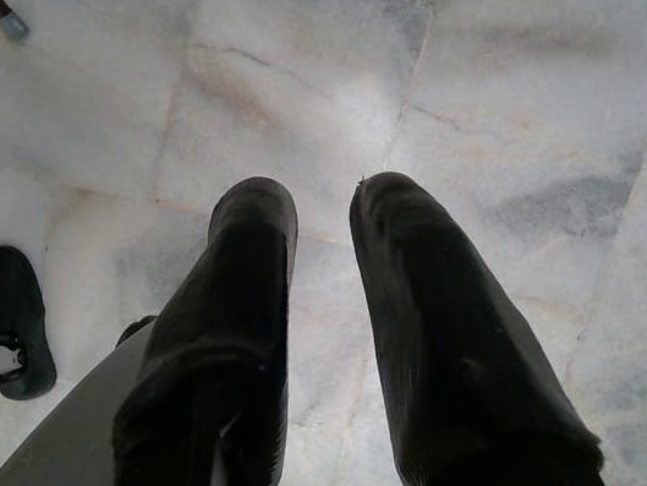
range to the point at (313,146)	0.624 metres.
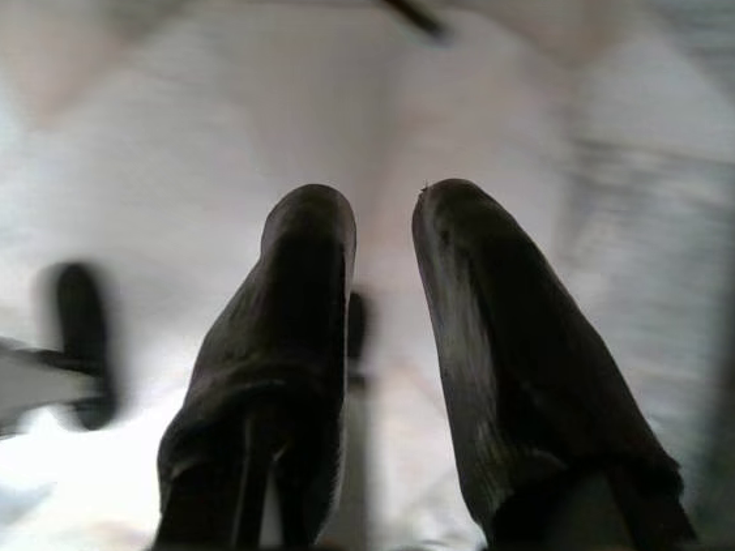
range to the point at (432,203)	0.090 metres.
